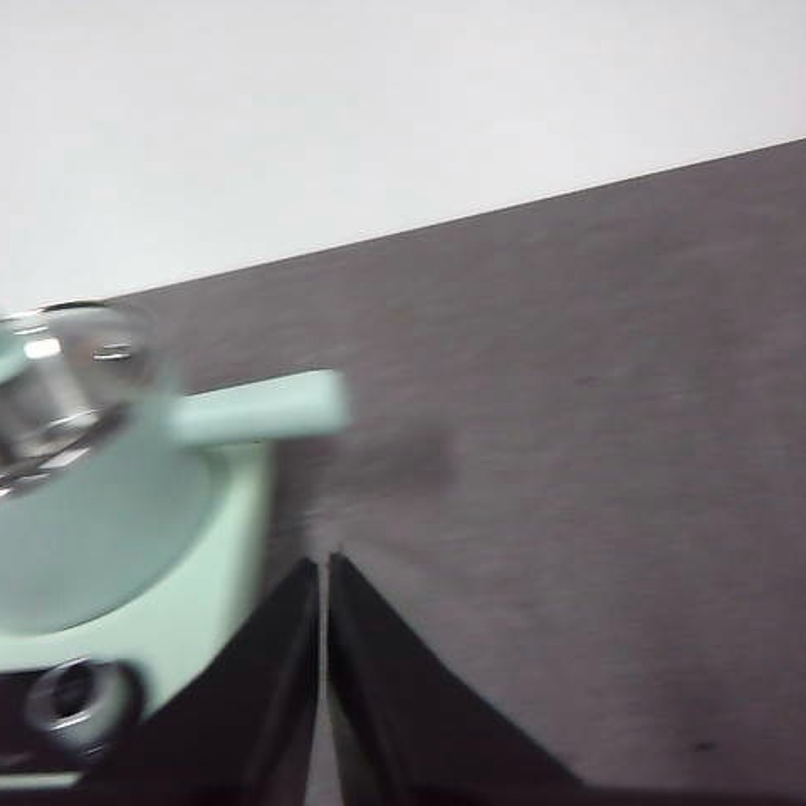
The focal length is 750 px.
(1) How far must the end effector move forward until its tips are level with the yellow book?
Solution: This image doesn't seem to have a yellow book in it.
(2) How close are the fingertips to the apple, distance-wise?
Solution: I don't see the apple anywhere in the frame.
